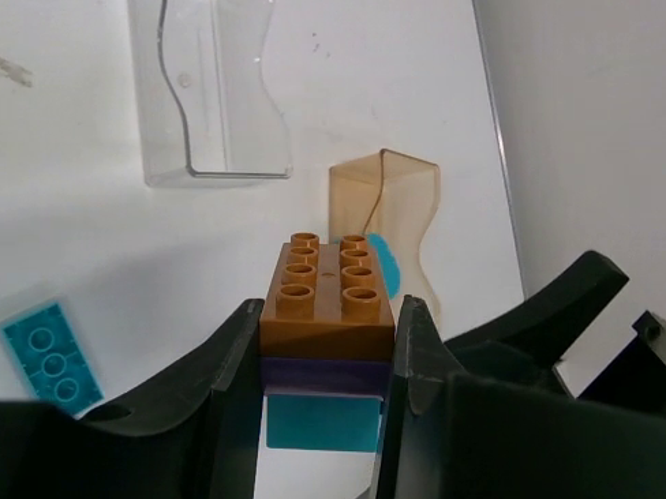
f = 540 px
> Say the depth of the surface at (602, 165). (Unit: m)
0.679 meters
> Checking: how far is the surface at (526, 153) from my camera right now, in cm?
74.3 centimeters
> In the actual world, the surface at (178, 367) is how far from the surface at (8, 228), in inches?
10.2 inches
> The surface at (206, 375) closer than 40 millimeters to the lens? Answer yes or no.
No
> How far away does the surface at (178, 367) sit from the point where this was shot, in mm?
95 millimeters
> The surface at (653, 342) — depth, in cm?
19.0 centimeters
